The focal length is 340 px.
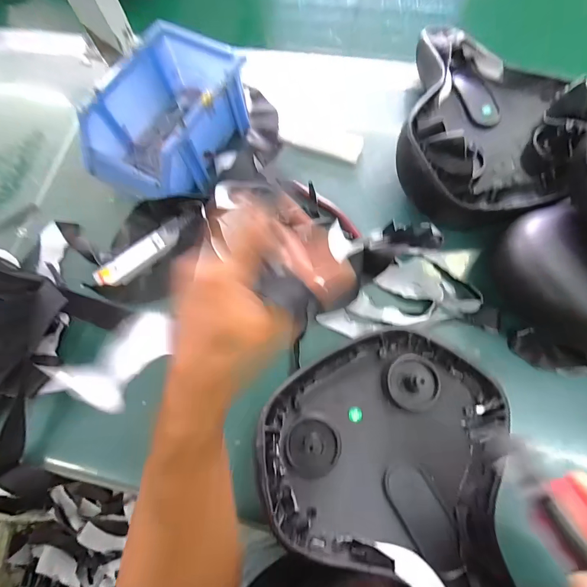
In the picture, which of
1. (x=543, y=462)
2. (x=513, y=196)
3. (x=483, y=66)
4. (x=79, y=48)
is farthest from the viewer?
(x=79, y=48)

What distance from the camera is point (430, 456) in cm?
24.9

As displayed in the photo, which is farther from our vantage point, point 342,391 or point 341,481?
point 342,391

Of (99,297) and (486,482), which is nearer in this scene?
(486,482)

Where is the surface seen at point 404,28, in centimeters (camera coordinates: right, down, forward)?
(15.4, -36.8, 47.2)

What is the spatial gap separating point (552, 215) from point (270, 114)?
1.036 ft

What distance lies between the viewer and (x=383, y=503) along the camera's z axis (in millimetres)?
241

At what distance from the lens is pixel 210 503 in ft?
0.65

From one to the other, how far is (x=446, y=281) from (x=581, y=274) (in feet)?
0.34

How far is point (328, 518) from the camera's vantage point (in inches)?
9.27

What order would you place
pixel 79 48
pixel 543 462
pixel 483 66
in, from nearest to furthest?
pixel 543 462 < pixel 483 66 < pixel 79 48

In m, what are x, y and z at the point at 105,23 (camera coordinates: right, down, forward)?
(-0.241, -0.346, 0.435)

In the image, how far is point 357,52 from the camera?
19.00 inches

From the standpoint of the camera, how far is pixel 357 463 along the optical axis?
0.827 ft

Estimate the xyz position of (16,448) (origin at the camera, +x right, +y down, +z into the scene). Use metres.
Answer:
(-0.247, 0.138, 0.304)

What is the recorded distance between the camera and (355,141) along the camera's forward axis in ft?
1.29

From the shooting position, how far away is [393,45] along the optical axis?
1.541 feet

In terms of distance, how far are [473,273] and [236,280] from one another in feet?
0.88

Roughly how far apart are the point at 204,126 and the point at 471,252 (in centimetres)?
30.5

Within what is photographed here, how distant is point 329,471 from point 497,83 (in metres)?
0.41

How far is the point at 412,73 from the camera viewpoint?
16.62 inches

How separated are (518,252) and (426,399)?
15.4cm

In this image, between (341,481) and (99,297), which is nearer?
(341,481)
